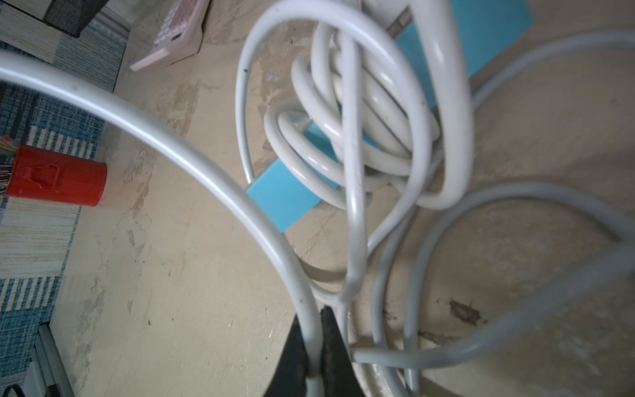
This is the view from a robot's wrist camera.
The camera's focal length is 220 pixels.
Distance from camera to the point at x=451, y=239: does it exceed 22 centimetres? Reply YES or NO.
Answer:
NO
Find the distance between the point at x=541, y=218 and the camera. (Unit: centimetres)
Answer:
Around 10.5 centimetres
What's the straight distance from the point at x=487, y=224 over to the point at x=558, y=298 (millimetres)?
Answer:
Around 38 millimetres
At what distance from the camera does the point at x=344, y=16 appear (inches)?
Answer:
Around 3.1 inches
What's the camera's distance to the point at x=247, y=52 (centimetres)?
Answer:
Around 12.1 centimetres
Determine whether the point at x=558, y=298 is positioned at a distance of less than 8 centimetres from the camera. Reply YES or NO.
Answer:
NO
